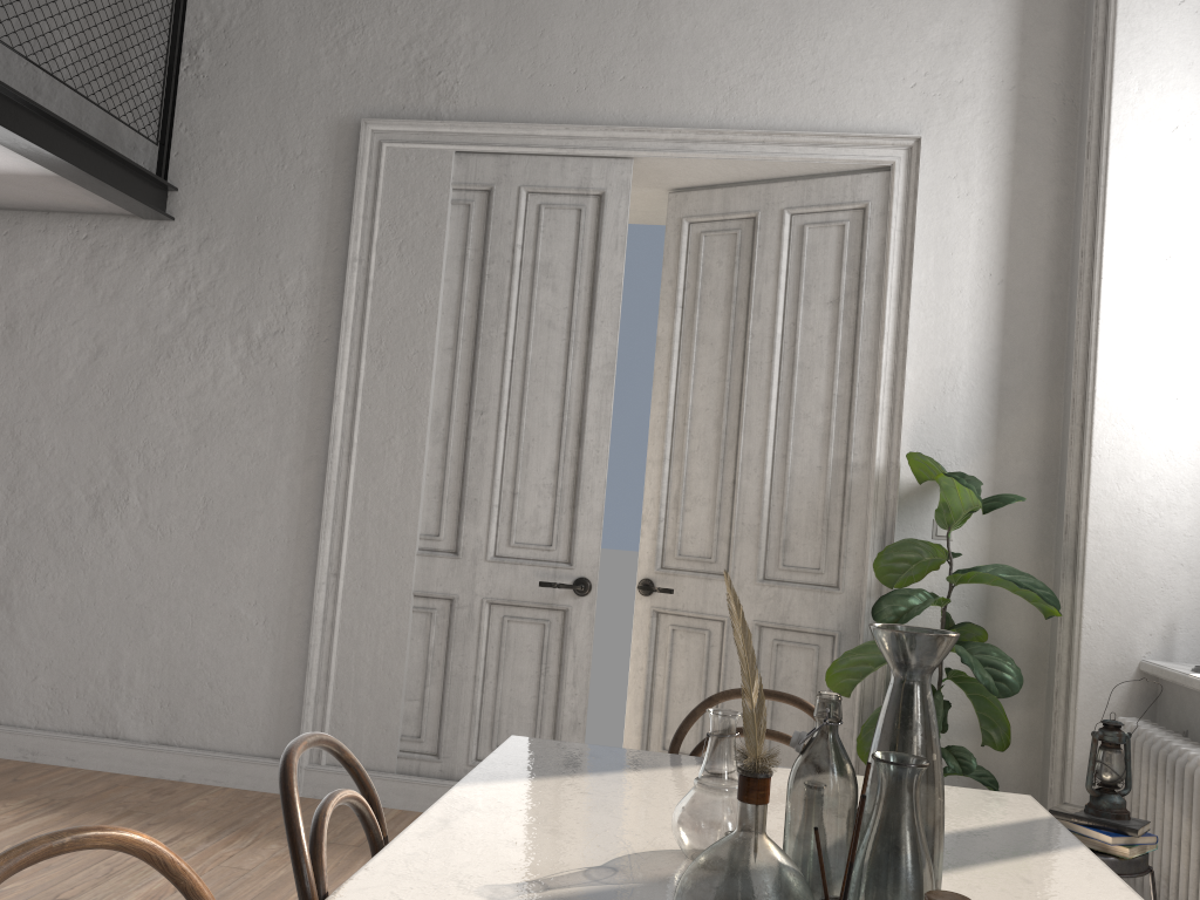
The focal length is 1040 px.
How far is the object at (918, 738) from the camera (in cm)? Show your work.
Endpoints: (953, 631), (936, 887)
Actual size ≈ 33.7 cm
Apparent size = sqrt((953 - 936)^2 + (887 - 631)^2) = 257 px
Depth = focal length * actual size / apparent size = 1040 * 33.7 / 257 = 136.4 cm
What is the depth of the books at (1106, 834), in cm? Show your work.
Endpoints: (1061, 822), (1157, 838)
Actual size ≈ 26.1 cm
Apparent size = sqrt((1157 - 1061)^2 + (838 - 822)^2) = 97 px
Depth = focal length * actual size / apparent size = 1040 * 26.1 / 97 = 279.8 cm
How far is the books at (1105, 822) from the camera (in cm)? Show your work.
Endpoints: (1048, 809), (1149, 830)
Actual size ≈ 27.5 cm
Apparent size = sqrt((1149 - 1048)^2 + (830 - 809)^2) = 103 px
Depth = focal length * actual size / apparent size = 1040 * 27.5 / 103 = 277.7 cm
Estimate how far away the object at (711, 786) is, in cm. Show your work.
Endpoints: (708, 709), (705, 849)
Actual size ≈ 21.0 cm
Apparent size = sqrt((708 - 705)^2 + (849 - 709)^2) = 140 px
Depth = focal length * actual size / apparent size = 1040 * 21.0 / 140 = 156.0 cm
